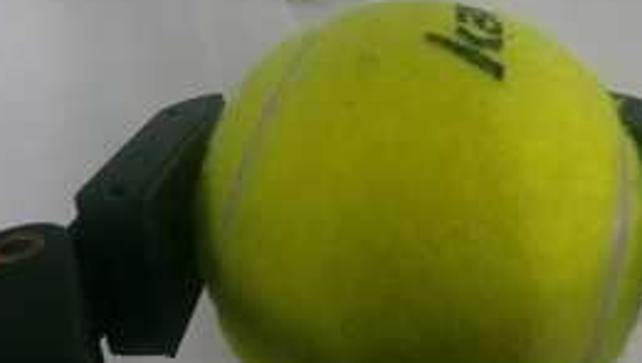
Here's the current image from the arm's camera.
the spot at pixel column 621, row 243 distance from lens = 0.066 m
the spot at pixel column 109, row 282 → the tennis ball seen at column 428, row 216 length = 0.044 m
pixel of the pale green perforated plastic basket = not found
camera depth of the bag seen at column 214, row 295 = not visible
